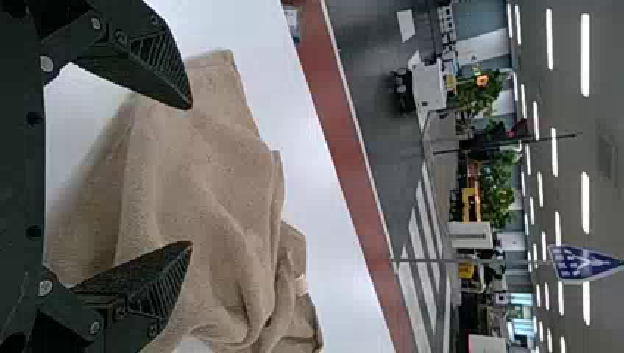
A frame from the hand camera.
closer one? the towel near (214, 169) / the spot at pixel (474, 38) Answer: towel near (214, 169)
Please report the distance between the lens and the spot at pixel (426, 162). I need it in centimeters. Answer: 639.9
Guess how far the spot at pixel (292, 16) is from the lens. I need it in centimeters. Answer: 196.4
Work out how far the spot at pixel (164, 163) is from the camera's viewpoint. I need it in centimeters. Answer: 27.7
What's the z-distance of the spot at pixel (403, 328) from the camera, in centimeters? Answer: 383.7
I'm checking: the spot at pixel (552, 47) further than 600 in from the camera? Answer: no
